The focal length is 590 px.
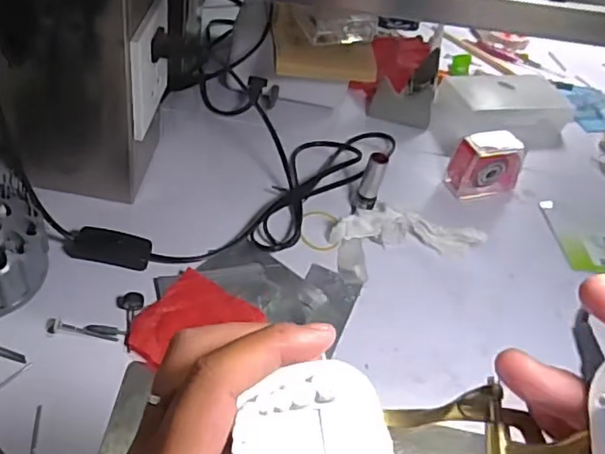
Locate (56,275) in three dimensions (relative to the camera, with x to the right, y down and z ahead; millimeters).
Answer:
(-191, 38, 427)

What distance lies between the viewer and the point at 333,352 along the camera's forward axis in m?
0.432

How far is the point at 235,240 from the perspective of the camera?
48.4cm

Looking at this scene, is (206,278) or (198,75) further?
(198,75)

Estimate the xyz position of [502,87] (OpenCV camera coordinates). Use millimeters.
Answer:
(201, -145, 664)

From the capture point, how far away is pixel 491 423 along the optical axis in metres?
0.237

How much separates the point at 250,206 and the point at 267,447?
0.328 metres

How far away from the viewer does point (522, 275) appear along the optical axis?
0.517m

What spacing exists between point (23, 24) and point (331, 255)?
0.294 m

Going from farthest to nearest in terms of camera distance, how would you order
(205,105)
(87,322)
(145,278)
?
(205,105) > (145,278) > (87,322)

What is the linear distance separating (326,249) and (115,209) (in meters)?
0.181

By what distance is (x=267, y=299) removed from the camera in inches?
17.28

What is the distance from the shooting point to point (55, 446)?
13.33 inches

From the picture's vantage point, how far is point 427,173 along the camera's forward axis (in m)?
0.592

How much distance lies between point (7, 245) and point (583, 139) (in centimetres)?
57.3

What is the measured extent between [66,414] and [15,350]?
62 millimetres

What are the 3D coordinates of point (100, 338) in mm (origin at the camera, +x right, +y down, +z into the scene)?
(-143, 79, 394)

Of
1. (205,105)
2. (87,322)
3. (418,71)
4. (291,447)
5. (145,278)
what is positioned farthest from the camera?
(418,71)

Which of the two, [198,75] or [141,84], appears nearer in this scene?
[141,84]

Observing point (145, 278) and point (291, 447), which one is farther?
point (145, 278)

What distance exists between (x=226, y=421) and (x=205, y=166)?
1.223ft

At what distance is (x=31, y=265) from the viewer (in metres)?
0.392

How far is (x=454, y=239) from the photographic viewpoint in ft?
1.692
